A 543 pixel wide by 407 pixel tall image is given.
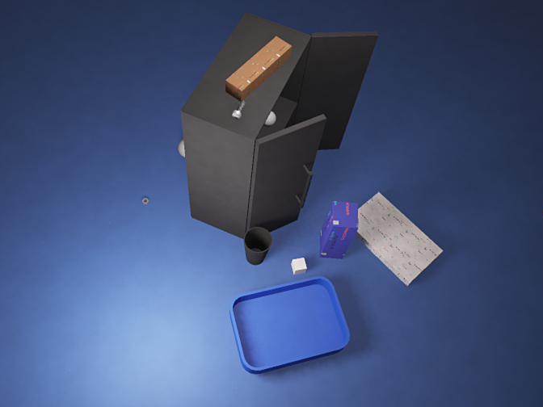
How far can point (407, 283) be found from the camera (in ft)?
4.81

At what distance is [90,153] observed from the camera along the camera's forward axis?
1.60 metres

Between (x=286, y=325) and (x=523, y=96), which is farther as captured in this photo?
(x=523, y=96)

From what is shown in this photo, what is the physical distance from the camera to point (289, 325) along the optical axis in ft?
4.55

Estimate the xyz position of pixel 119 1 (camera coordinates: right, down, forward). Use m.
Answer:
(-0.561, -0.745, 1.925)

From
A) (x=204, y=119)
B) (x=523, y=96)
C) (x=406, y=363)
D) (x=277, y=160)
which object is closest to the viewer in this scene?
(x=204, y=119)

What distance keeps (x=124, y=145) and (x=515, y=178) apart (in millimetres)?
1248

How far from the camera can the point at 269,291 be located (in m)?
1.40

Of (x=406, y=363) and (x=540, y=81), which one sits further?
(x=540, y=81)

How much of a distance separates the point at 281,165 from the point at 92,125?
0.75 m

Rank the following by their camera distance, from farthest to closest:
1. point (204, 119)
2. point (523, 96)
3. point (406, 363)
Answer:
point (523, 96), point (406, 363), point (204, 119)

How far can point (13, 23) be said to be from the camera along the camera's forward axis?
1.82 m

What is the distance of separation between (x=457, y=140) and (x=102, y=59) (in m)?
1.23

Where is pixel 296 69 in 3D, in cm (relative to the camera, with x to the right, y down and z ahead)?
(6.3, -34.6, 134.6)

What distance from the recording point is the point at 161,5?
1.94 metres

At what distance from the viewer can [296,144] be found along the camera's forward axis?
3.805ft

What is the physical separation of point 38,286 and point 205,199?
496 millimetres

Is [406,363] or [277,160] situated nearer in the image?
[277,160]

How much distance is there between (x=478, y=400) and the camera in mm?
1339

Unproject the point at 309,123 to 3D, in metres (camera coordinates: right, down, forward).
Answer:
(0.080, -0.172, 1.117)

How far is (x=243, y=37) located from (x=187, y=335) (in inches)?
29.79

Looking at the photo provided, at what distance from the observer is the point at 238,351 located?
133.0 cm

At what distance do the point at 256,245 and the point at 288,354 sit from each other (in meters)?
0.31
